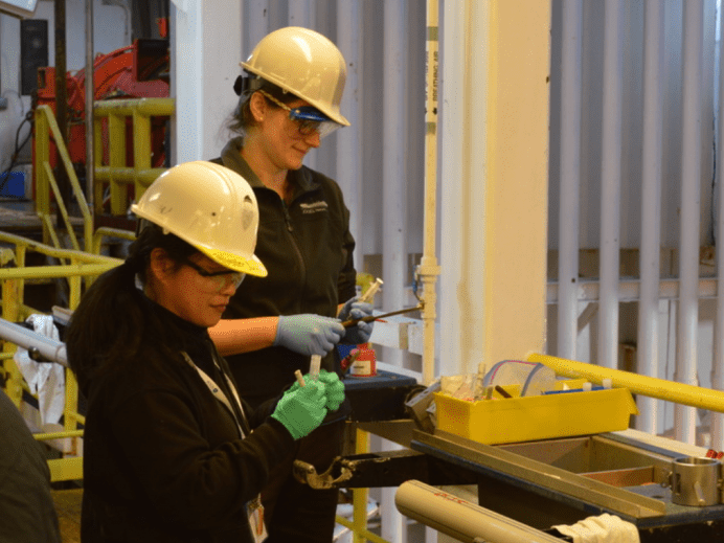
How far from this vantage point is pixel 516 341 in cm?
348

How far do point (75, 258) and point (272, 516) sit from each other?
357 centimetres

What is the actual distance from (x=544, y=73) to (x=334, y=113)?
90 centimetres

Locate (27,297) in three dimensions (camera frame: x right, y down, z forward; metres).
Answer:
(-2.65, 0.21, 8.88)

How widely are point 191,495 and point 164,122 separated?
968 centimetres

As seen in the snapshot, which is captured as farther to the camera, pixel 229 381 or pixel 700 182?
pixel 700 182

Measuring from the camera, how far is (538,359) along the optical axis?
345 cm

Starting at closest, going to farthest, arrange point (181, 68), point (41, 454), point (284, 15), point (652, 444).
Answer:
point (41, 454)
point (652, 444)
point (181, 68)
point (284, 15)

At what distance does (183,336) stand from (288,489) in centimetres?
106

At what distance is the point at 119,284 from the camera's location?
6.57ft

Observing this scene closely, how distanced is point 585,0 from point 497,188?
5.36 metres

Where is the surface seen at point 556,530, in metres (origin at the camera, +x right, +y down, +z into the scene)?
(0.37, 0.49, 2.12)

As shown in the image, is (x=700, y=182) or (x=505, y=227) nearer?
(x=505, y=227)

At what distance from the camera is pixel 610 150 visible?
25.6ft

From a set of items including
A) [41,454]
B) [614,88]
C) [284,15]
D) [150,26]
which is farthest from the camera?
[150,26]

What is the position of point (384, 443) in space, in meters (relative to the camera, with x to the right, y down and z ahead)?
(0.15, 1.12, 7.29)

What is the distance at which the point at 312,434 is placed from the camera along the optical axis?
290cm

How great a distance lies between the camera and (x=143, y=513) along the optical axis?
6.22 ft

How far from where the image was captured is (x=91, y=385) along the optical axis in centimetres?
195

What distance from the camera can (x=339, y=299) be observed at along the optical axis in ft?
10.7

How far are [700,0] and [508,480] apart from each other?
6459mm

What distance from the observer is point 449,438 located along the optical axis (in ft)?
9.16
